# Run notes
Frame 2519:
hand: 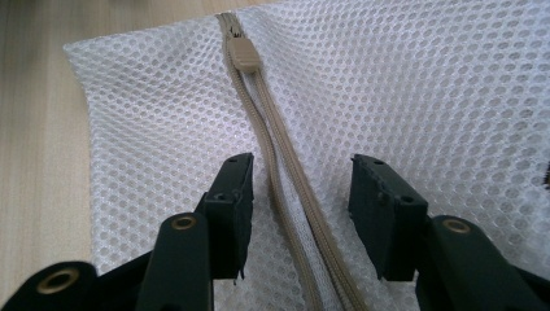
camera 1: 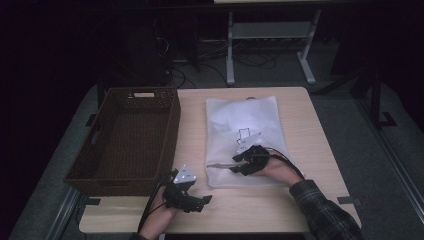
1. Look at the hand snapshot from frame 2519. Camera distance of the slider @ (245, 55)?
103 mm.
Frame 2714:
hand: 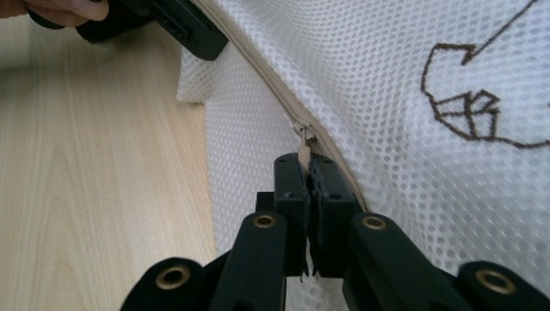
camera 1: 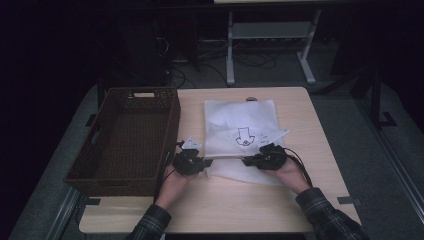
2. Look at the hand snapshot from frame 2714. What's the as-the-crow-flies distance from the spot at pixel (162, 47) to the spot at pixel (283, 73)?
Close to 184 mm.
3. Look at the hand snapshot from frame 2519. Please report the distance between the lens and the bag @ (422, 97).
Its depth is about 95 mm.
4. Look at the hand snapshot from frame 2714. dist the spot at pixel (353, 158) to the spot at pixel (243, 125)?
Estimated: 81 mm.
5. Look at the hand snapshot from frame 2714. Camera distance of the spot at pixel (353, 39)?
I'd say 147 mm.
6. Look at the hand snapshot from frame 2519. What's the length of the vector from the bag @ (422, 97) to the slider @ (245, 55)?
About 63 mm.
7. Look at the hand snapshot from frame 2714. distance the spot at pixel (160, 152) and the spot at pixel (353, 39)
Looks like 134 mm.
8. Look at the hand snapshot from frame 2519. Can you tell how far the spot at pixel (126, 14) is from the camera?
Close to 155 mm.
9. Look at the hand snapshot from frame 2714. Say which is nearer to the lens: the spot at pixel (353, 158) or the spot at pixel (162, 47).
It's the spot at pixel (353, 158).
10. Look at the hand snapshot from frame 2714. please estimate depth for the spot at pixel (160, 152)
Its depth is about 182 mm.
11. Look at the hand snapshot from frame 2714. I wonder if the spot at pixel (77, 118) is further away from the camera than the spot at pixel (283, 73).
Yes
